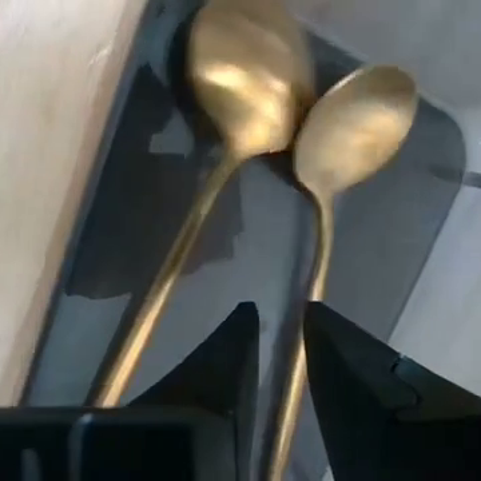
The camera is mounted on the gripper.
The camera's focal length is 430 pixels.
**Question:** Move the end effector until it points at the gold spoon @ (353, 132) — how far in each direction, sideways and vertical? Roughly is fine.
**Answer:** Roughly 2 cm to the right and 4 cm up.

**Question:** would 2 cm of forward travel leave the gripper short of the gold spoon @ (353, 132)
Write 1 for yes and 0 for no.
**Answer:** 1

